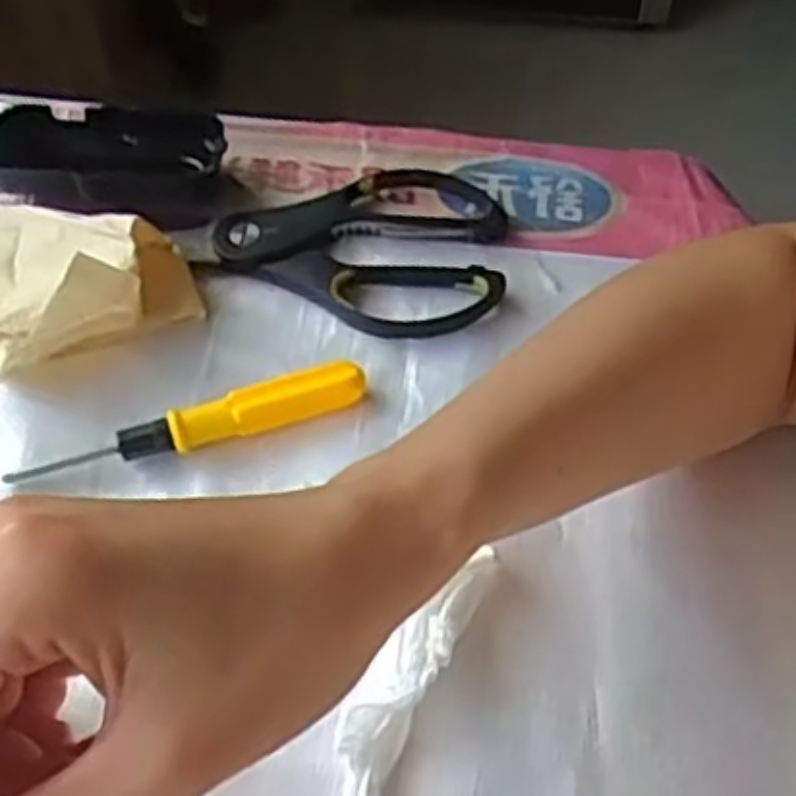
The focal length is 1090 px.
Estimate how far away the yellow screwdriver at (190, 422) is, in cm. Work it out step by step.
Edges: (2, 482), (366, 372)
True size across the view ≈ 15.4 cm
Apparent size = √((366 - 2)² + (482 - 372)²) = 380 px
Distance = focal length × true size / apparent size = 1090 × 15.4 / 380 = 44.2 cm
